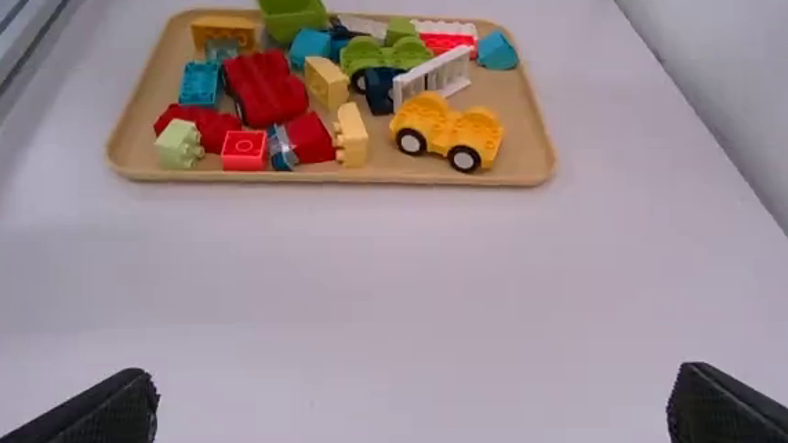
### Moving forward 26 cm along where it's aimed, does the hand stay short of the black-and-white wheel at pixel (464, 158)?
Yep

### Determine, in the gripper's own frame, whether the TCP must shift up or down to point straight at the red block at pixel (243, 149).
Down

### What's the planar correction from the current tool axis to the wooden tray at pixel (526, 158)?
10.0 cm right, then 10.8 cm down

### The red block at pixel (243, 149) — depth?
43.6 cm

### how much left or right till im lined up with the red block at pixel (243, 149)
13.9 cm left

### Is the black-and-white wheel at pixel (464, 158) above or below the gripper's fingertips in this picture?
Above

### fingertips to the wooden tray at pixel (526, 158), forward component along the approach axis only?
38.5 cm

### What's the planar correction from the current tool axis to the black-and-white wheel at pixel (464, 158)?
4.1 cm right, then 9.6 cm down

